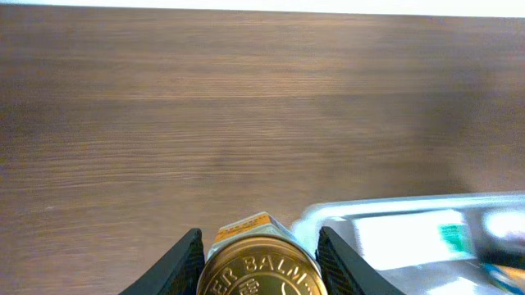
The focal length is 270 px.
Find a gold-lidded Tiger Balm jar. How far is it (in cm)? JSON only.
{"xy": [261, 265], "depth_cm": 7.5}
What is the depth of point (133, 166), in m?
0.309
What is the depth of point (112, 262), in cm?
27.7
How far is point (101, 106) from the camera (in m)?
0.326
